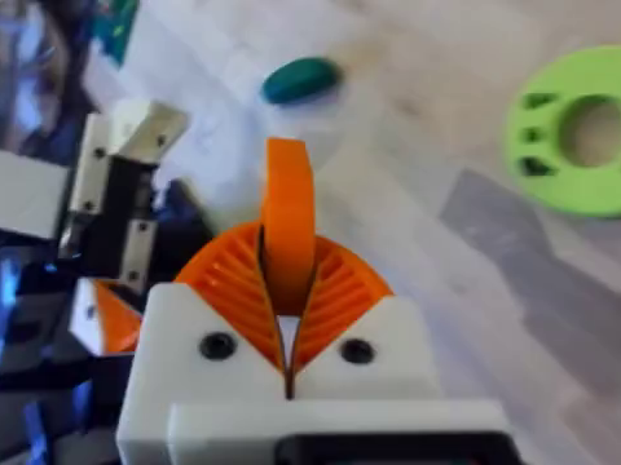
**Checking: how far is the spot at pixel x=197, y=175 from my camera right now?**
Its depth is about 58.8 cm.

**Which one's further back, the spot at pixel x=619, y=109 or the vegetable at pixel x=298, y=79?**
the vegetable at pixel x=298, y=79

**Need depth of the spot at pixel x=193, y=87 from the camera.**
That's 60.3 cm.

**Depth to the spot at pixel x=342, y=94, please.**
It's roughly 41.7 cm from the lens.

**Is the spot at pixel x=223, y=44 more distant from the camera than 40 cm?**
yep

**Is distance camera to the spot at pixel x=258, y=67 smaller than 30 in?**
yep

